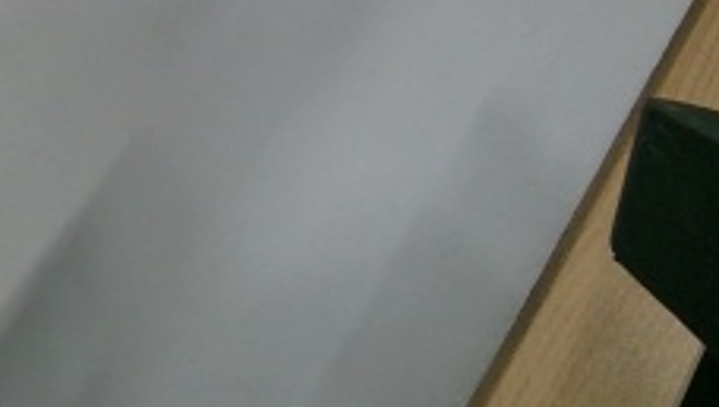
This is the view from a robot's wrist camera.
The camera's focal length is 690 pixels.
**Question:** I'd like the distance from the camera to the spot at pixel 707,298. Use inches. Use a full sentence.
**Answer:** In this image, the depth of the spot at pixel 707,298 is roughly 3.3 inches.

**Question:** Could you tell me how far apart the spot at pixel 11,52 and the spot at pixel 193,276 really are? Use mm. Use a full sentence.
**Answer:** The vector from the spot at pixel 11,52 to the spot at pixel 193,276 has a length of 58 millimeters.

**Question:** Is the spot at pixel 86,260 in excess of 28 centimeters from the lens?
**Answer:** Nope

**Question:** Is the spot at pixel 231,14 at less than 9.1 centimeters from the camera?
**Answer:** Nope

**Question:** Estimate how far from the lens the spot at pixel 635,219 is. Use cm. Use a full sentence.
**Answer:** The z-distance from the camera to the spot at pixel 635,219 is 9.3 centimeters.

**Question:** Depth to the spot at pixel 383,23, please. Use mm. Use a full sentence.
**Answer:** The spot at pixel 383,23 is at a depth of 135 millimeters.

